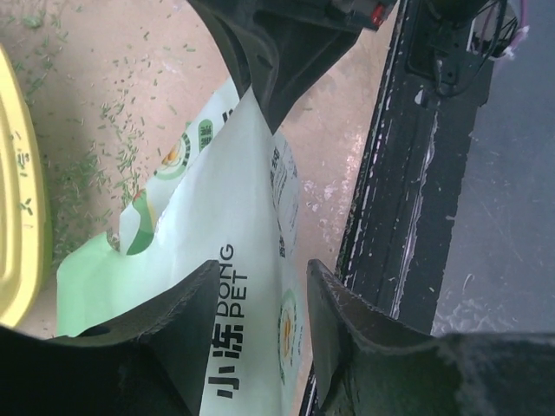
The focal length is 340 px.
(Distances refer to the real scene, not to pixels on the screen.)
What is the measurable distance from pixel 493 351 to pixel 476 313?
1.371 feet

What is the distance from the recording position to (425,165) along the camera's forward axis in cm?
39.1

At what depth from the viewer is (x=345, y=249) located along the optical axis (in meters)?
0.373

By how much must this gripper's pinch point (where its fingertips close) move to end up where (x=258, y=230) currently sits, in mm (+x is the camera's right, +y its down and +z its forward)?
(-3, -16, 10)

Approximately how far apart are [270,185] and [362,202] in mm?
234

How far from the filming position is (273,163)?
0.588ft

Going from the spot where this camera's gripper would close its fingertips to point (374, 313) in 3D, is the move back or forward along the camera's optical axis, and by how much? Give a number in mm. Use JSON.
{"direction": "back", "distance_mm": 60}

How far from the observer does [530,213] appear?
15.94 inches

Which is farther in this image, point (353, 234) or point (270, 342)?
point (353, 234)

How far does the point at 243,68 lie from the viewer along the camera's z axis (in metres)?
0.161

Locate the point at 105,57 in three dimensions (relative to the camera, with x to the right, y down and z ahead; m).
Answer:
(-0.187, -0.163, 0.354)

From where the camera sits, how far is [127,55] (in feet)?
1.174

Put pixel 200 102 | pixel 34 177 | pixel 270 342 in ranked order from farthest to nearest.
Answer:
1. pixel 200 102
2. pixel 34 177
3. pixel 270 342

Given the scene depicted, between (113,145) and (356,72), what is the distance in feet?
0.935

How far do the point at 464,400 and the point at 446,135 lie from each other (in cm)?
41.8

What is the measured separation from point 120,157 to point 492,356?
373 millimetres

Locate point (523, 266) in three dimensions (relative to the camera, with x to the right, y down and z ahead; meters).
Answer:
(0.287, 0.066, 0.397)

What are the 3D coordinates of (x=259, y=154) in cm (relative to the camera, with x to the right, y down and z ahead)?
(-1.1, -2.7, 16.5)

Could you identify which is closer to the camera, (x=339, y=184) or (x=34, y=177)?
(x=34, y=177)

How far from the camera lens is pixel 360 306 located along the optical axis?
9.3 cm

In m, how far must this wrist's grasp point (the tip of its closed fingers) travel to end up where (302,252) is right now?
0.222

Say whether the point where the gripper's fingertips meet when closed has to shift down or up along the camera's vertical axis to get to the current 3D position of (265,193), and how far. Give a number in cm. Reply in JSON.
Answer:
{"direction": "up", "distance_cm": 3.3}

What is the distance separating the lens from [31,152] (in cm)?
25.8

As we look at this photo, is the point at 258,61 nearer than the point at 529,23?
Yes

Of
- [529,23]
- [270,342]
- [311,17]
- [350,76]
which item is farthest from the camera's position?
[529,23]

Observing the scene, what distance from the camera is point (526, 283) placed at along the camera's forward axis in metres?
0.395

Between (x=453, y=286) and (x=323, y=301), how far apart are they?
33.7 centimetres
